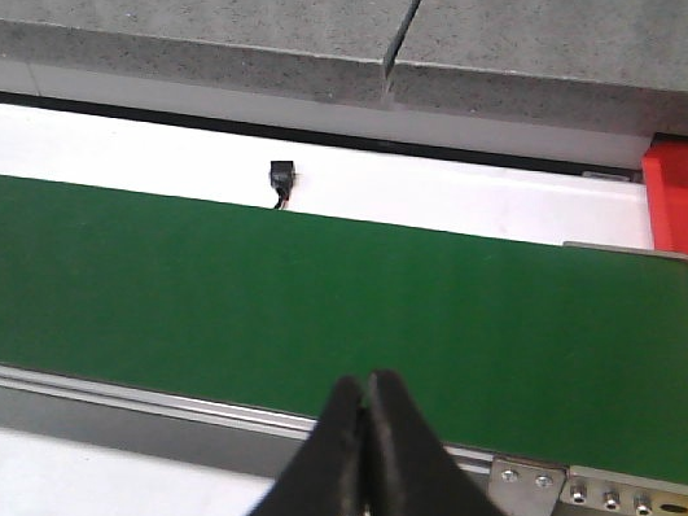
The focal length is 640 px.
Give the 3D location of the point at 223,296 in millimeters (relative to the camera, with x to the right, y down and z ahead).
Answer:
(-70, 22, 374)

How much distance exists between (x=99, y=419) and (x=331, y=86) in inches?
12.70

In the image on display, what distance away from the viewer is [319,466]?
0.08 m

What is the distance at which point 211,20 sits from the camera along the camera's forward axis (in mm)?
577

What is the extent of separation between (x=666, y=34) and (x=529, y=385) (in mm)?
376

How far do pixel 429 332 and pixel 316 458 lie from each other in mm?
270

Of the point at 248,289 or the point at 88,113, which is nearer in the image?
the point at 248,289

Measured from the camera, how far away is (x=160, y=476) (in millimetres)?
372

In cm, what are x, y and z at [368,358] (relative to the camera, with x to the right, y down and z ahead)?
(1.3, 5.3, 33.9)

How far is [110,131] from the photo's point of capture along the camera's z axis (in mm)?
631

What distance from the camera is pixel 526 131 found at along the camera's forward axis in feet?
1.79

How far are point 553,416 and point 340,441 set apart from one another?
9.84 inches

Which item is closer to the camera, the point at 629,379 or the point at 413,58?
the point at 629,379

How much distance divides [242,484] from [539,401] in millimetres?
172

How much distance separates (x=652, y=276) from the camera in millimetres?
372

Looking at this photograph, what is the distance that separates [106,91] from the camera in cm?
64.0

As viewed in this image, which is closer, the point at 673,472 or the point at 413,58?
the point at 673,472

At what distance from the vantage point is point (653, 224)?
460 mm

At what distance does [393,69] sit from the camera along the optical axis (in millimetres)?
522

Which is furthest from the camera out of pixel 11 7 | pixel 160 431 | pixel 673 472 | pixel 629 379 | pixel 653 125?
pixel 11 7

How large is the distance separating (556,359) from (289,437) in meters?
0.14

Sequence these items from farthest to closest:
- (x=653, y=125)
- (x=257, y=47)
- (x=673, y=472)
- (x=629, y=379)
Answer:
1. (x=257, y=47)
2. (x=653, y=125)
3. (x=629, y=379)
4. (x=673, y=472)

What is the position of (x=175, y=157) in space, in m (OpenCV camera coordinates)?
(-0.155, -0.093, 0.595)
